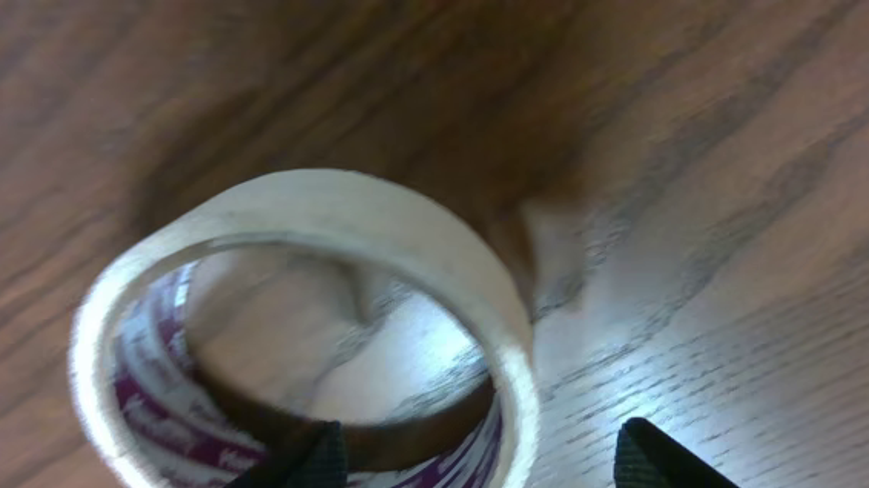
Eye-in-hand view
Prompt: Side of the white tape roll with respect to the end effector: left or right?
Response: left

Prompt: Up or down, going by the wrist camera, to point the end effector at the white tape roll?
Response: up

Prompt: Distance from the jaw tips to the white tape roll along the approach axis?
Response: about 6 millimetres

